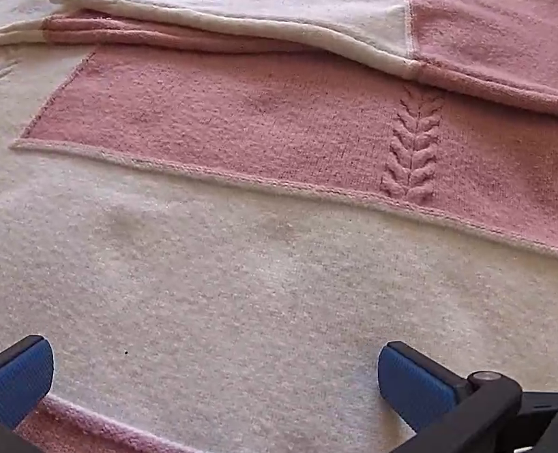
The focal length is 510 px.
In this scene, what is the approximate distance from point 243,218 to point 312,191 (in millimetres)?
28

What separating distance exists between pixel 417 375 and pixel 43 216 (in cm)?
14.8

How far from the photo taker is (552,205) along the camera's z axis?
0.190m

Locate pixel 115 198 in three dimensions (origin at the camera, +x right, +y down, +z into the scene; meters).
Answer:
(-0.063, -0.011, 0.190)

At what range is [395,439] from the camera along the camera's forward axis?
0.140 meters

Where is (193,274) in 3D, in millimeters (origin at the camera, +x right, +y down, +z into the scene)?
(-29, 17, 173)

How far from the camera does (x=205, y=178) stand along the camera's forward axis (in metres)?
0.195

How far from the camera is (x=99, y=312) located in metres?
0.163

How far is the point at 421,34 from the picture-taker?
23.7 cm

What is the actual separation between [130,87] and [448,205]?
155 mm

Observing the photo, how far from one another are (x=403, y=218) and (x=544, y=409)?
0.109m

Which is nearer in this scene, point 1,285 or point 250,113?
point 1,285

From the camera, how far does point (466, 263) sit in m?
0.175

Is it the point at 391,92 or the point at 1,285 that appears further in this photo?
the point at 391,92

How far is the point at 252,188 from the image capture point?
0.631ft

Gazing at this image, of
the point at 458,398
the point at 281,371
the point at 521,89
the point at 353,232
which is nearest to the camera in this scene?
the point at 458,398

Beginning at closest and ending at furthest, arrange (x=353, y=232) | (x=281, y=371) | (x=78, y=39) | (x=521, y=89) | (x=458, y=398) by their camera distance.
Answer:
(x=458, y=398) < (x=281, y=371) < (x=353, y=232) < (x=521, y=89) < (x=78, y=39)

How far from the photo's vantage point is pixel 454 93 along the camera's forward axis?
0.734 ft

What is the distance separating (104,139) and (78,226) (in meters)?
0.047

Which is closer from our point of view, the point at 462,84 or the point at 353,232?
the point at 353,232

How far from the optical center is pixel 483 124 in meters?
0.213

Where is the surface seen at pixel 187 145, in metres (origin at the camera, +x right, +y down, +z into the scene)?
(-0.037, -0.034, 0.206)

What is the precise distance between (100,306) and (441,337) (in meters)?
0.115
